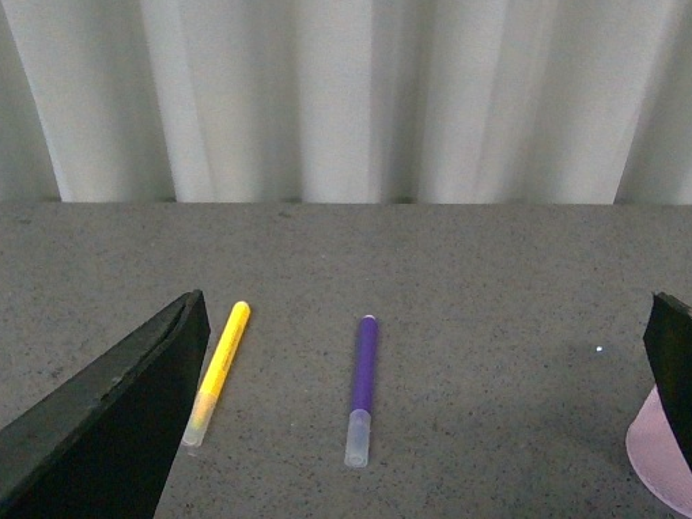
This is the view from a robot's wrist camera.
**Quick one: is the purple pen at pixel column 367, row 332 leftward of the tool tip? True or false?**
true

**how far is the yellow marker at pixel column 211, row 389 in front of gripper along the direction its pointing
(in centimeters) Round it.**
Around 20 cm to go.

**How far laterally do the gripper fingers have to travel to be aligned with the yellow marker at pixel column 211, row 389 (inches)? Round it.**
About 5 in left, I think.

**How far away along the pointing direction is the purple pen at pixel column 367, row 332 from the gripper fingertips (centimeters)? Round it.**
26 cm more.

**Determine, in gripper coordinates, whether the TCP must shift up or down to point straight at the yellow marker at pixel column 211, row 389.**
Go down.

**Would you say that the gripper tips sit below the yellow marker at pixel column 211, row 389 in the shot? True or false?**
False.

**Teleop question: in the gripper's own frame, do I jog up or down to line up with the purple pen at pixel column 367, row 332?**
Shift down.

